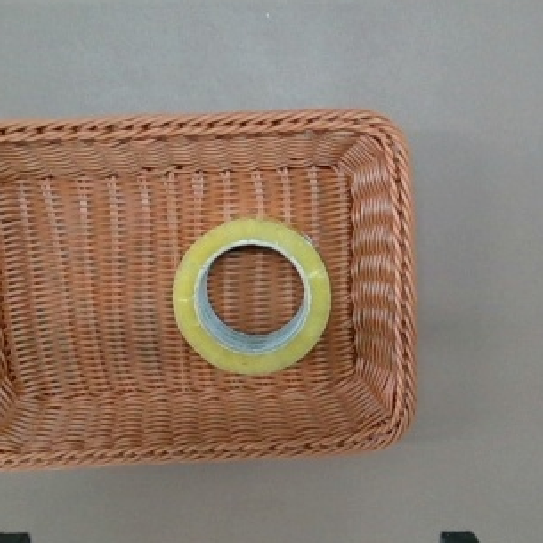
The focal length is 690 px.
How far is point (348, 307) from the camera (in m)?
0.54
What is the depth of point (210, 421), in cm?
52.0
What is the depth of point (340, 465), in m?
0.56
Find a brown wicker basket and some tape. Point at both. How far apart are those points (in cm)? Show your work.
Brown wicker basket: pixel (52, 226), depth: about 51.8 cm
Tape: pixel (237, 351), depth: about 49.4 cm
Gap across the image: about 16.8 cm
Depth gap = 51.8 - 49.4 = 2.4 cm
Distance = sqrt(gap across the image^2 + depth gap^2) = sqrt(16.8^2 + 2.4^2) = 17.0 cm
